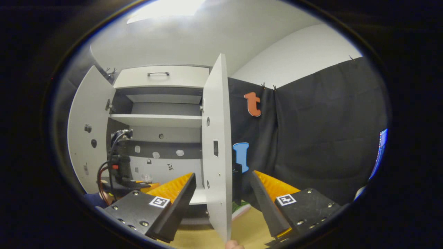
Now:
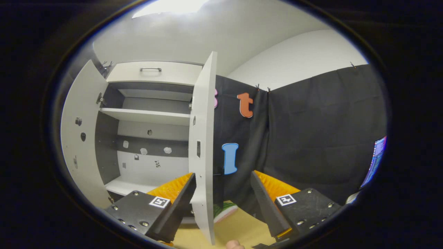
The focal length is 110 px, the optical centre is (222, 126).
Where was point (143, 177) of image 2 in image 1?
[156, 181]
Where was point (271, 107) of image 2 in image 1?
[278, 105]
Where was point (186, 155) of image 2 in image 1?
[199, 157]
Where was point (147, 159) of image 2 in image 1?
[159, 163]
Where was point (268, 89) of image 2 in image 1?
[274, 87]
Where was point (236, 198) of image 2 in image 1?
[250, 196]
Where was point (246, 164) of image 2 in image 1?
[257, 162]
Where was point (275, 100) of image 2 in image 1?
[281, 98]
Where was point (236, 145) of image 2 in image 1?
[246, 144]
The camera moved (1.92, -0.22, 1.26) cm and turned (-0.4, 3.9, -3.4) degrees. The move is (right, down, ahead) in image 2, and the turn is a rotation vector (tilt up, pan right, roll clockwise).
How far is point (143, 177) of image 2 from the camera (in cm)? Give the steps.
Same point in image 1: (156, 181)
Lens distortion: too large to triangulate
Estimated depth ~ 51.5 cm
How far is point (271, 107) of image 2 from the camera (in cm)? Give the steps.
Same point in image 1: (278, 105)
Lens distortion: too large to triangulate
Estimated depth ~ 113.3 cm
